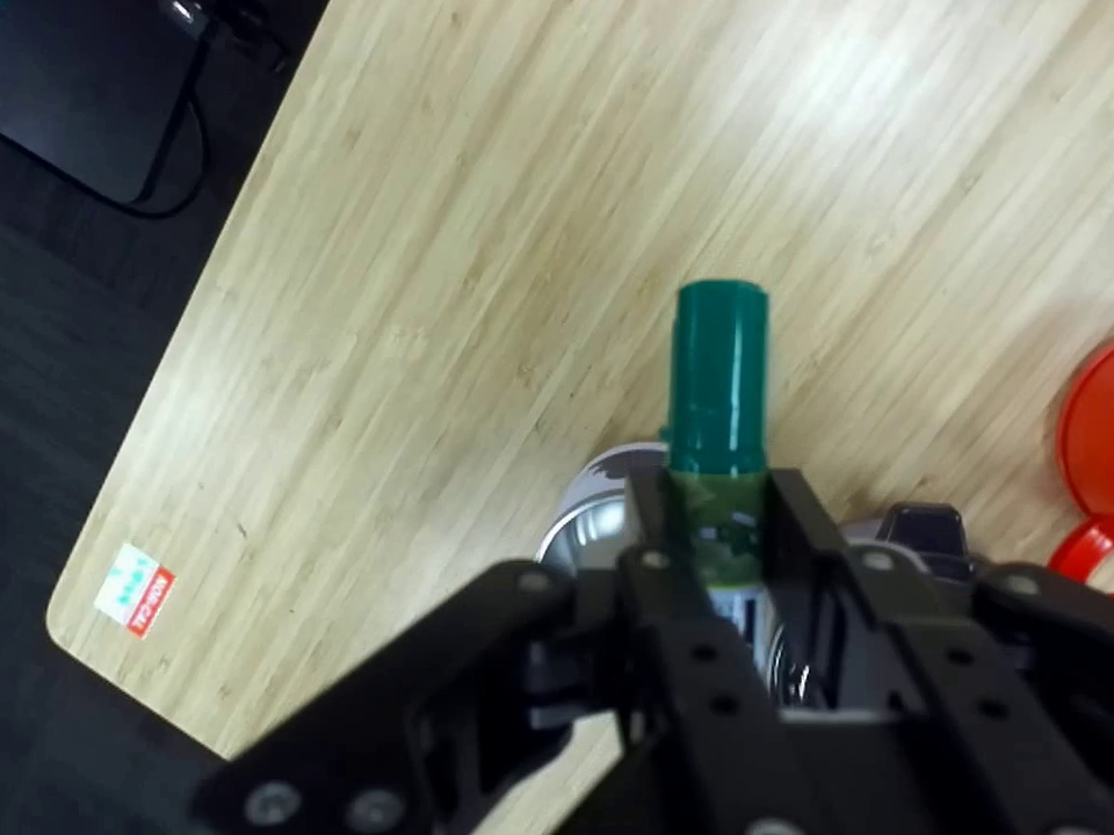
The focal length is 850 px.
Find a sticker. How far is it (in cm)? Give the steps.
Position in the image: (136, 590)
Edge pixels: (106, 576), (161, 604)
Size in pixels = √((161 - 106)² + (604 - 576)²) = 62 px
Actual size ≈ 3.7 cm
Distance from the camera = focal length · actual size / size in pixels = 850 · 3.7 / 62 = 50.7 cm
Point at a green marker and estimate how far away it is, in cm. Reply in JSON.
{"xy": [717, 372], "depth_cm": 15.7}
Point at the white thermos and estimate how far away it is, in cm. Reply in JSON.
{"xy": [586, 487], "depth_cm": 35.7}
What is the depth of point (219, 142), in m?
1.336
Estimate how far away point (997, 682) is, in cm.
9.3
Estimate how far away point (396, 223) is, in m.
0.425
